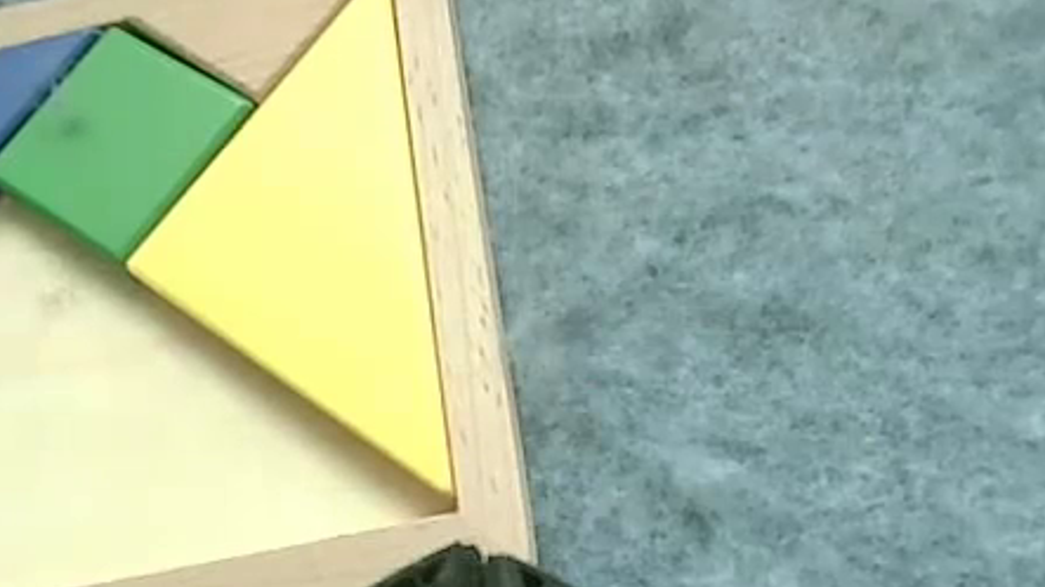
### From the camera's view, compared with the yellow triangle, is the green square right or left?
Left

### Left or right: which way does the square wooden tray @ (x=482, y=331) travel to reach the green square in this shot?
Left

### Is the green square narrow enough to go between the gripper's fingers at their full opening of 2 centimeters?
No

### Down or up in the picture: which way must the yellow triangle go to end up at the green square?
Up

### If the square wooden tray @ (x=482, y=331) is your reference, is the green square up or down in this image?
Up

